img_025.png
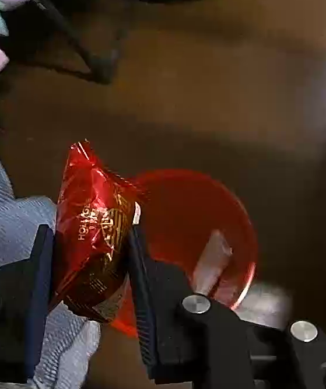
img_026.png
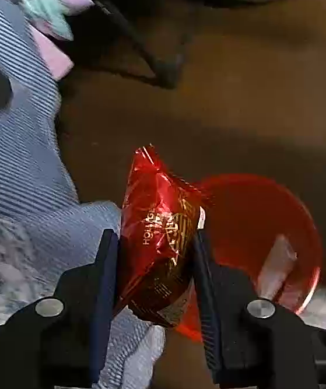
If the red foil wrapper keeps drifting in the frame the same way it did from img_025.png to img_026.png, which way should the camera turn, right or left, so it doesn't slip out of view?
right
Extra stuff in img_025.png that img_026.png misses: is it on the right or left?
right
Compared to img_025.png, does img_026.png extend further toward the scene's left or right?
left
